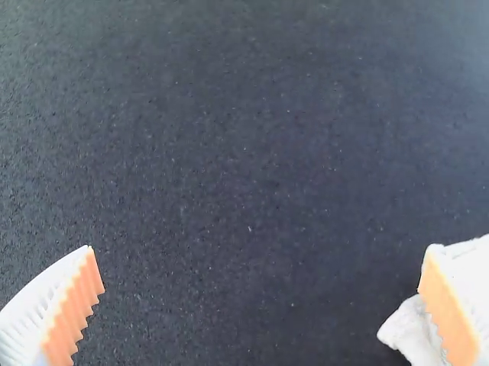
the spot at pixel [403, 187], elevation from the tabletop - 0mm
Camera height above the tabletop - 208mm
